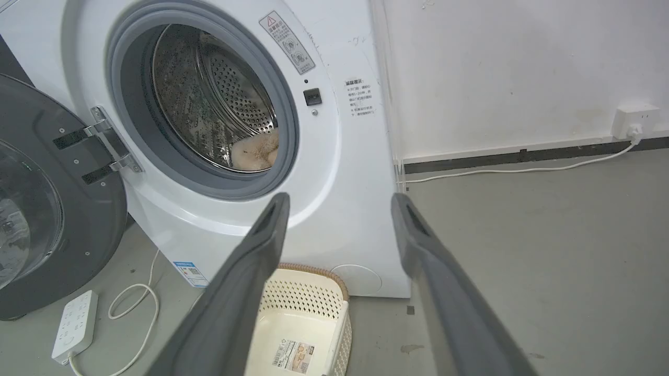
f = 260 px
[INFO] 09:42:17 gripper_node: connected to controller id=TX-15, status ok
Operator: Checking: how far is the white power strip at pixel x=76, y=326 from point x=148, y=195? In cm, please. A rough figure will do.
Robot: 56
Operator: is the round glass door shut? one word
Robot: No
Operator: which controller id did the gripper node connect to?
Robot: The gripper node connected to controller TX-15.
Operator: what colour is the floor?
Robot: Grey.
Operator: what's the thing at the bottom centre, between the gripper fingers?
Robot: It's a cream plastic basket with small holes in its sides.
